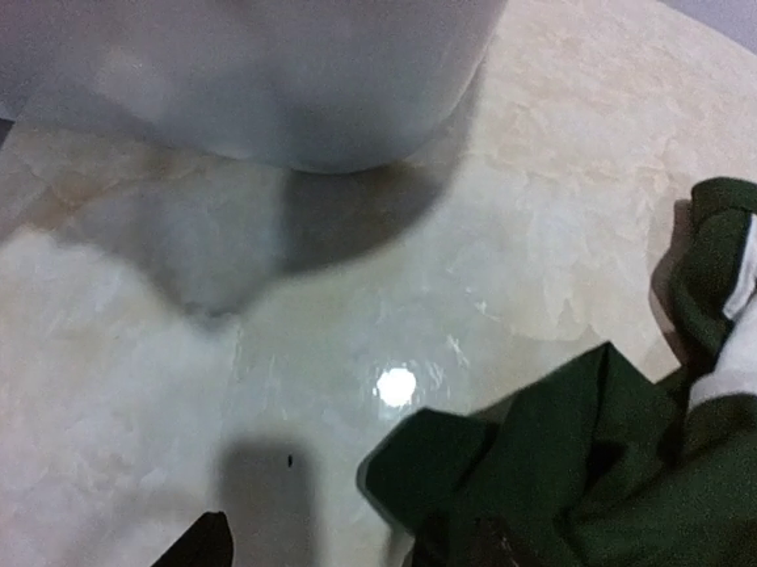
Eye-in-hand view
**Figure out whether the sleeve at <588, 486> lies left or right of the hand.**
right

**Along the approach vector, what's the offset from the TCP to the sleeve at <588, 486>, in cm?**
2.6 cm

